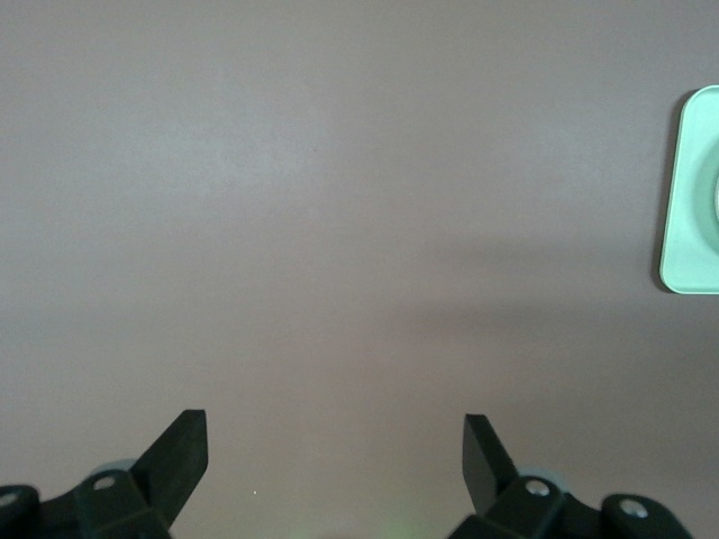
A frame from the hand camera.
Question: Measure the straight-line distance from the tray at (688, 202) to the spot at (594, 191).
(A) 70 millimeters (B) 40 millimeters (C) 121 millimeters (D) 210 millimeters
Answer: (C)

Question: The tray at (688, 202) — depth?
(A) 987 millimeters (B) 567 millimeters
Answer: (B)

Question: I'm wondering how far the spot at (115, 89) is from the spot at (28, 309).
(A) 334 millimeters (B) 158 millimeters
Answer: (A)

Question: What depth does the camera see the spot at (28, 309) at?
(A) 616 millimeters (B) 2223 millimeters (C) 1170 millimeters
Answer: (A)

